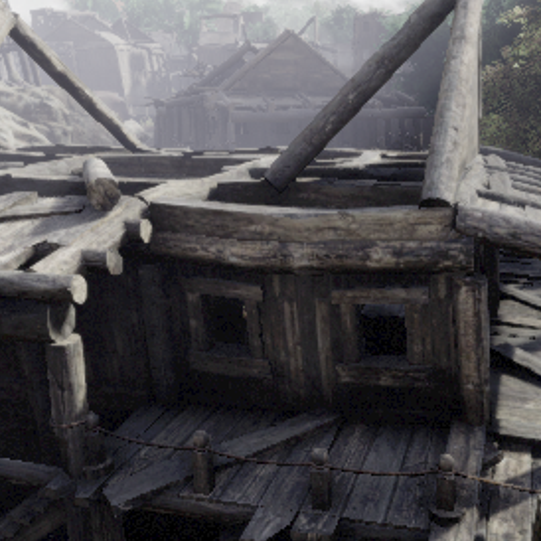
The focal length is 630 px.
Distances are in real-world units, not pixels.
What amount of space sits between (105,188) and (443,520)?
612 cm

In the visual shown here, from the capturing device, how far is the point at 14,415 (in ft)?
37.4

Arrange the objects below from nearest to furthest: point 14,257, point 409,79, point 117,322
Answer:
point 14,257 → point 117,322 → point 409,79

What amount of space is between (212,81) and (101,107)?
97.6 ft

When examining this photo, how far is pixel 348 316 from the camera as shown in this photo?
29.1 feet

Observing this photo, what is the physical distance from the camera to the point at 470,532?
6501mm

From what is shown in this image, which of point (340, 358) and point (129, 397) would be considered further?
point (129, 397)

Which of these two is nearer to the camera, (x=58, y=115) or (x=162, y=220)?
(x=162, y=220)

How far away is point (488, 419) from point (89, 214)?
6.25 meters

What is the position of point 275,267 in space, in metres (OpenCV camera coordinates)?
(0.10, 0.01, 9.11)

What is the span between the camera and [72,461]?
817 cm

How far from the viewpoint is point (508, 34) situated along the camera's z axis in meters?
31.0

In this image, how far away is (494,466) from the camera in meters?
7.96

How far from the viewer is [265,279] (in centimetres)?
933

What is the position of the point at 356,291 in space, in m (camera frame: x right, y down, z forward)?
(1.20, 0.31, 8.70)

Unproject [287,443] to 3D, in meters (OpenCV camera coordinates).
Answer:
(0.24, 2.42, 8.58)

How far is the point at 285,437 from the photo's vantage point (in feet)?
28.3

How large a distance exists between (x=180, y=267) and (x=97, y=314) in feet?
5.44

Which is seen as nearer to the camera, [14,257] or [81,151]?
[14,257]

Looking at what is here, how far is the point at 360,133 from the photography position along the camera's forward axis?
3977 cm

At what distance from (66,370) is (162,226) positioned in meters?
2.67

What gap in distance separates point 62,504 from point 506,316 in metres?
9.30

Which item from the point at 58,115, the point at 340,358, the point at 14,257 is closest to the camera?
the point at 14,257
